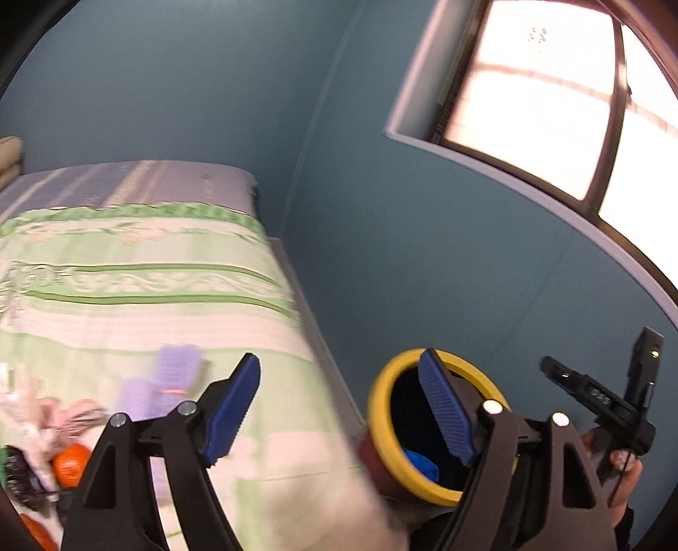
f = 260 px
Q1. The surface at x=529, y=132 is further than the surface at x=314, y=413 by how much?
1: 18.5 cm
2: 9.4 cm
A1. 1: 18.5 cm

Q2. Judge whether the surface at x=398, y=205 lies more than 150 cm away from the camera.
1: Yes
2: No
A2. 2: No

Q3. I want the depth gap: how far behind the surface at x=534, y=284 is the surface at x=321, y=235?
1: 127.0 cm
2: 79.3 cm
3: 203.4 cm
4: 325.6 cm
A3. 2: 79.3 cm

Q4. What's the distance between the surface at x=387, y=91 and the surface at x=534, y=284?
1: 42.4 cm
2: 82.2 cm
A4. 2: 82.2 cm

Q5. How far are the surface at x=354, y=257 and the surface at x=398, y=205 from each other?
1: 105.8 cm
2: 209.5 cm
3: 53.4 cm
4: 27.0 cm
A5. 4: 27.0 cm

